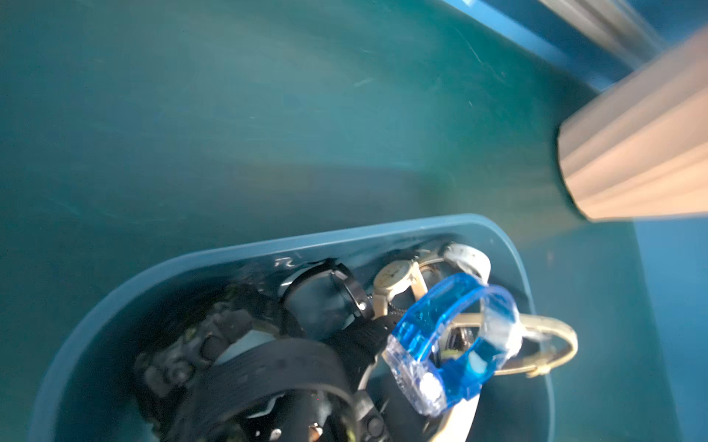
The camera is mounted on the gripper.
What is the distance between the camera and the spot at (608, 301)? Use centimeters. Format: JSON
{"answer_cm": 35.8}
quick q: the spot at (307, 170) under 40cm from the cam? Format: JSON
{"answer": true}
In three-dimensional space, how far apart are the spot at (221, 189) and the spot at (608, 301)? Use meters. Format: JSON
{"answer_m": 0.514}
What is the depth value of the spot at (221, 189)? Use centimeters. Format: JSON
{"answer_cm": 15.1}
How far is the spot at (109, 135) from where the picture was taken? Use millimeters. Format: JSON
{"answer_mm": 131}
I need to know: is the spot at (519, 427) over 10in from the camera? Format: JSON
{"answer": false}
